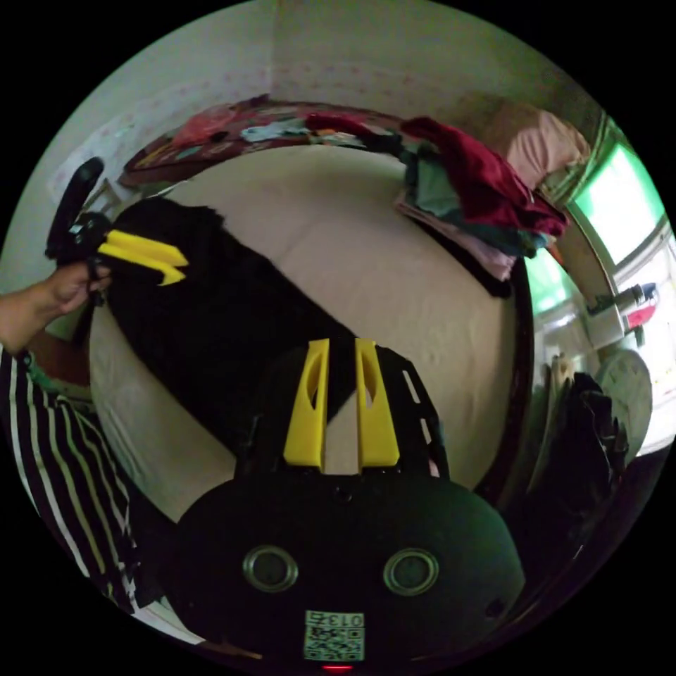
What is the distance between the camera and the point at (234, 329)? [m] Answer in a sentence. The point at (234, 329) appears at a camera distance of 0.266 m.
The point at (179, 241) is less than 0.2 m from camera, true? True or false? False.
Along the optical axis, what's the offset from the point at (412, 286) to the point at (362, 203)? [m] Answer in a sentence. The depth of the point at (362, 203) exceeds that of the point at (412, 286) by 0.057 m.
How far away does the point at (460, 312) sit from the point where this was shot? [m] Answer in a sentence. The point at (460, 312) is at a depth of 0.335 m.
